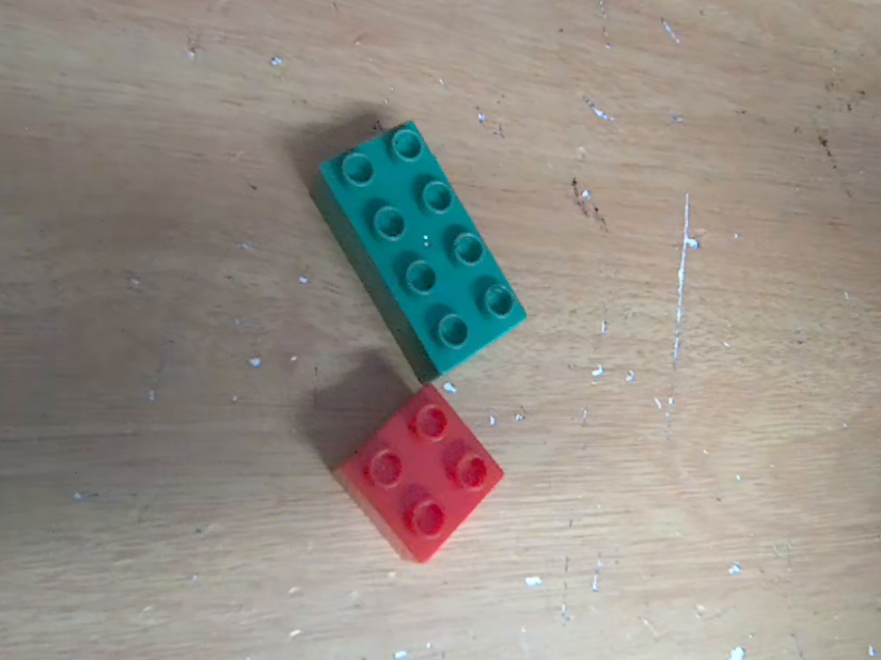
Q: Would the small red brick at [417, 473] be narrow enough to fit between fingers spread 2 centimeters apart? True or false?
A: False.
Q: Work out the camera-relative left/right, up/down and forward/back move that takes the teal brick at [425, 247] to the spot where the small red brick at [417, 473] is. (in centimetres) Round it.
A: Left: 0 centimeters / down: 6 centimeters / back: 1 centimeter.
